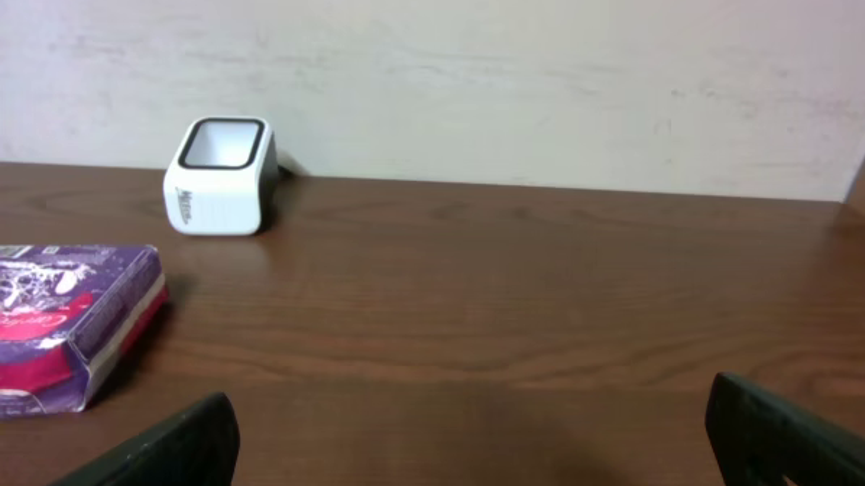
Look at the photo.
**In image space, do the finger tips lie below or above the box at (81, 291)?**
Below

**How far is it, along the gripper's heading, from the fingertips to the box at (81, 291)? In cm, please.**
18.1 cm

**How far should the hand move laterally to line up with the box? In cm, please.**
Left: 23.6 cm

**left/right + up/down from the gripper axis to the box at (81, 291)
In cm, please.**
Left: 23.6 cm; down: 7.0 cm

